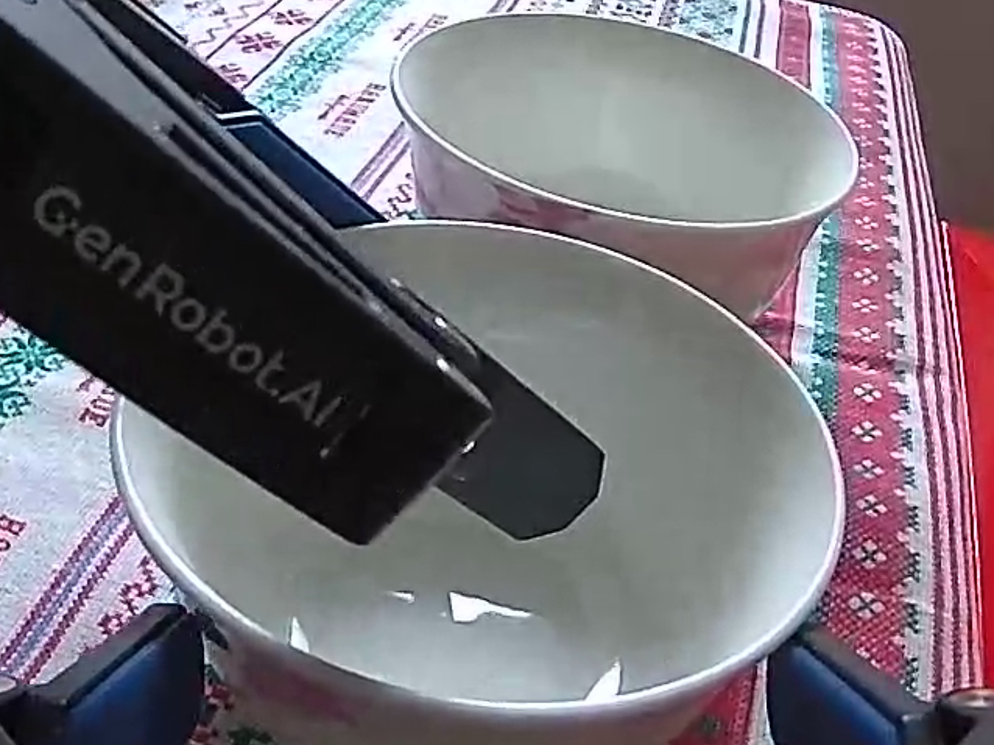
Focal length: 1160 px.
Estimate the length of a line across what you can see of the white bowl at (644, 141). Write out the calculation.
Real span: about 10.6 cm
Edge pixels: (394, 72), (828, 214)
Span in the image = sqrt((828 - 394)^2 + (214 - 72)^2) = 457 px
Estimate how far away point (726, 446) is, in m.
0.18
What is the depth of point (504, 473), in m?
0.15
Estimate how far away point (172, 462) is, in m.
0.15
